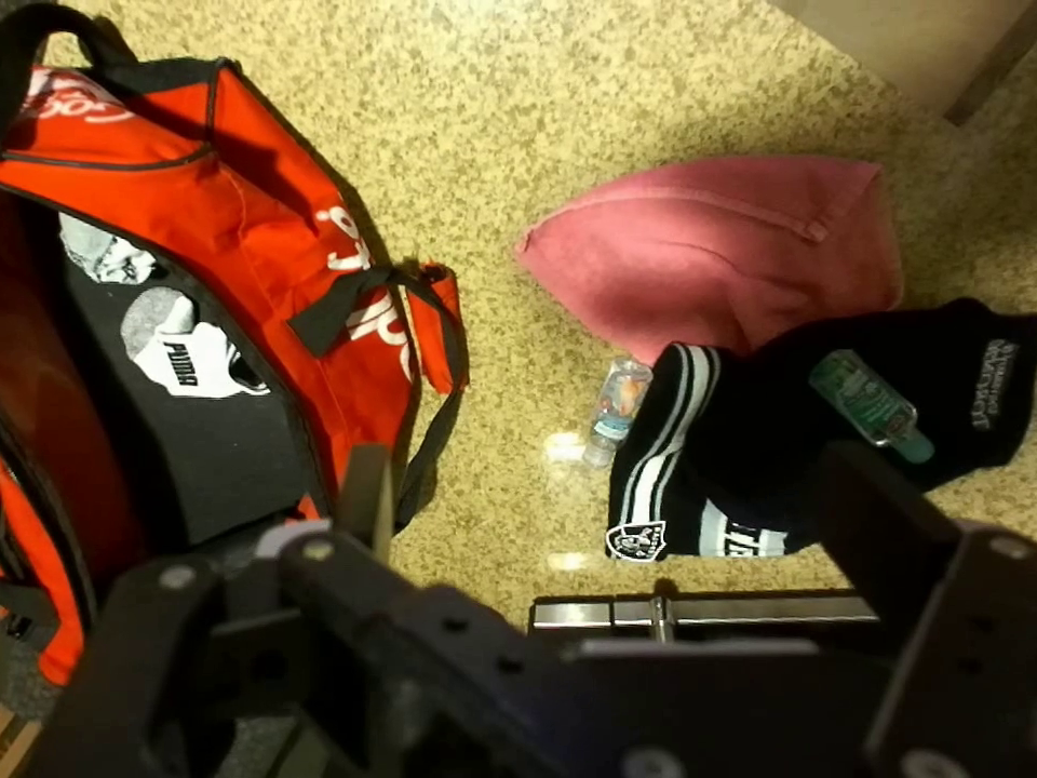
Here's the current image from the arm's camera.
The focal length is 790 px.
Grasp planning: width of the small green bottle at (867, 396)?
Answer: 4.0 cm.
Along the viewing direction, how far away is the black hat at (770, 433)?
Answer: 62.2 cm.
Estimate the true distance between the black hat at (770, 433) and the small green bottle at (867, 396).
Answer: 7.4 cm.
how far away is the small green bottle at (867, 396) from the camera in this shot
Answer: 58.8 cm.
